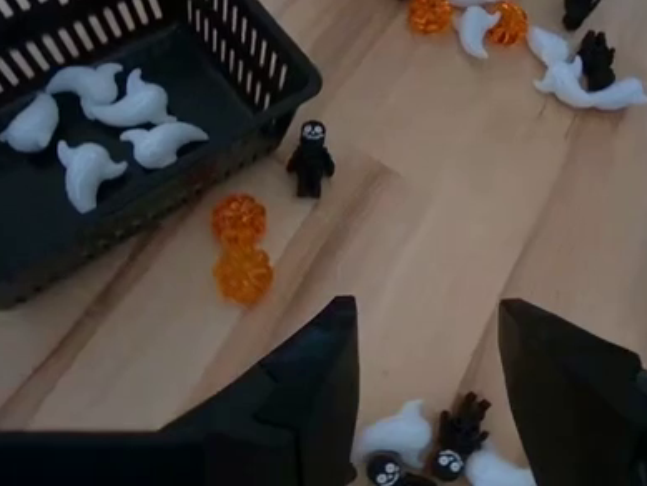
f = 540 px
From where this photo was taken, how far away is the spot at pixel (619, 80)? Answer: Maybe 10.9 inches.
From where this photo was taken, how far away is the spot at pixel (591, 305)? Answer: Maybe 9.2 inches.
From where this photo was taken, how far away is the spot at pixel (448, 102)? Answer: Maybe 10.5 inches.
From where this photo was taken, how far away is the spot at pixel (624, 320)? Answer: Maybe 9.1 inches.
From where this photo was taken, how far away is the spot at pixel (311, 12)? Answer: Maybe 11.0 inches.
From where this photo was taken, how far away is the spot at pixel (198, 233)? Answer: Maybe 9.3 inches.
